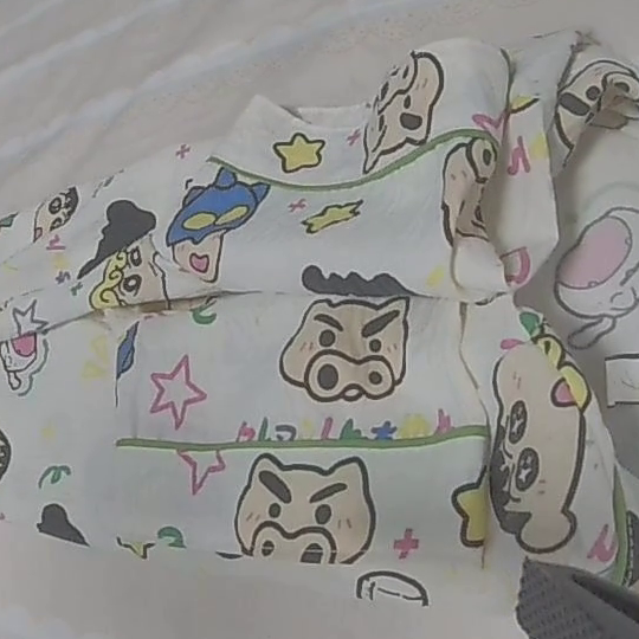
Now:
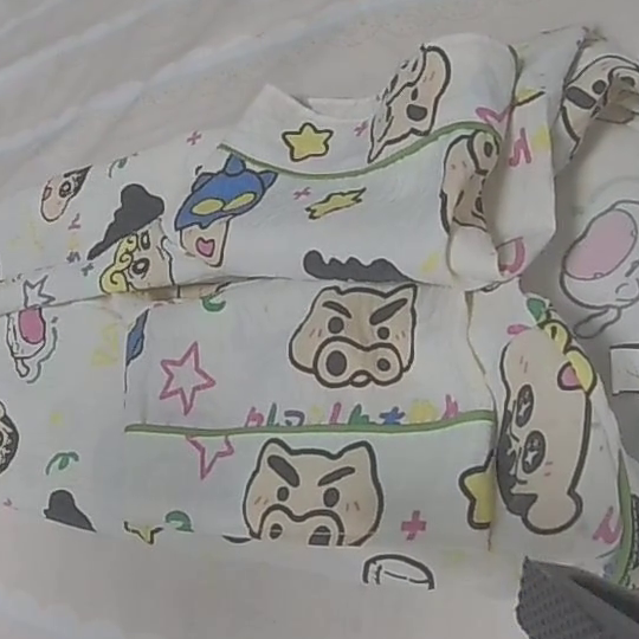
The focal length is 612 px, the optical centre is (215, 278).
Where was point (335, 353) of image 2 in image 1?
[326, 366]
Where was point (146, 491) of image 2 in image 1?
[138, 506]
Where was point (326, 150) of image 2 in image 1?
[318, 161]
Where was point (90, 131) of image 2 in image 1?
[79, 140]
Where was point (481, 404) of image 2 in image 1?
[474, 418]
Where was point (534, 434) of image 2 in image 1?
[527, 452]
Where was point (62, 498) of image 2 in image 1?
[54, 512]
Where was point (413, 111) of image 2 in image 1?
[407, 120]
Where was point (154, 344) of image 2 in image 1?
[145, 357]
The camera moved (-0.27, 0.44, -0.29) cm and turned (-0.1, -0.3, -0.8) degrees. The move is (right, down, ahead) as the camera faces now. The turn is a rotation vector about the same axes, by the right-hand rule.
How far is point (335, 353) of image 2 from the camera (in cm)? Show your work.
In image 1: (326, 366)
Lens distortion: small
With the camera's turn undone = (326, 366) rotated by (0.1, 0.3, 0.8) degrees = (328, 367)
Parallax in y = 367 - 353 = 14 px
Pixels from centre = 367 - 278 = 89 px
Depth = (focal length * move down - pixels from centre * move ahead) / parallax = (612 * 0.44 - 89 * (-0.29)) / 14 = (269.28 - (-25.81)) / 14 = 295.09 / 14 = 21.1 cm
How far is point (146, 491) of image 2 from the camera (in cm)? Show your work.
In image 1: (138, 506)
Lens distortion: too large to triangulate
Depth ≈ 23.1 cm
